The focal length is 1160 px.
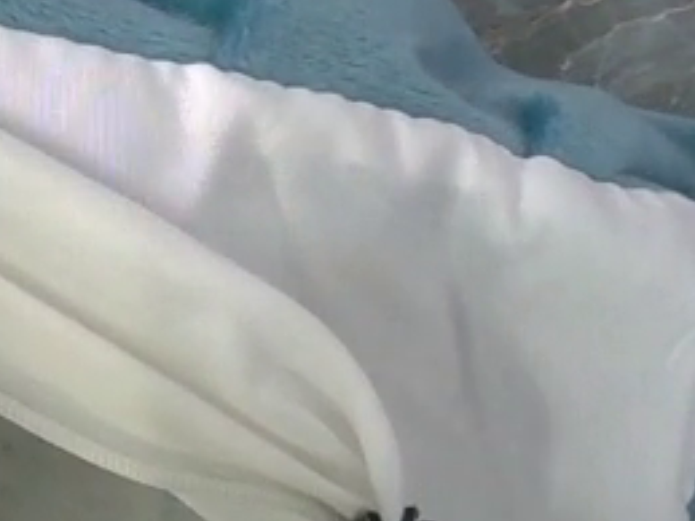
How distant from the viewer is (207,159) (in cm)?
16.8

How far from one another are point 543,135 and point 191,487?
0.254ft

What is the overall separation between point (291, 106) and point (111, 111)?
0.025 meters

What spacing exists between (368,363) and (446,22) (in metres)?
0.060

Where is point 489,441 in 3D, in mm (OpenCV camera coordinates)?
(21, 26, 165)

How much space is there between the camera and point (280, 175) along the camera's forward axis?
16.9 cm

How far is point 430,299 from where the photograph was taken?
16.8 cm

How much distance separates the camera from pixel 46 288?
6.24 inches

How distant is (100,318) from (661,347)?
3.19 inches

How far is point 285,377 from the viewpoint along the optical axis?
15.3 centimetres

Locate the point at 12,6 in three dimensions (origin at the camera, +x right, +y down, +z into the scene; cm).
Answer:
(-4.6, -3.4, 16.9)

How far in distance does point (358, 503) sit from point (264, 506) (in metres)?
0.019

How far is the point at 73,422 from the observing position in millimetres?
163

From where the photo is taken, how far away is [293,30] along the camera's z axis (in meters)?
0.176

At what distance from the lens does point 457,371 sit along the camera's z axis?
0.546 ft

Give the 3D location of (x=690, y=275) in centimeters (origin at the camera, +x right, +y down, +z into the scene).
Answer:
(5.2, 0.2, 17.5)

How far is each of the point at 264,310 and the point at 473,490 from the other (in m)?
0.040

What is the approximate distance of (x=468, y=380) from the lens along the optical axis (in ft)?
0.546
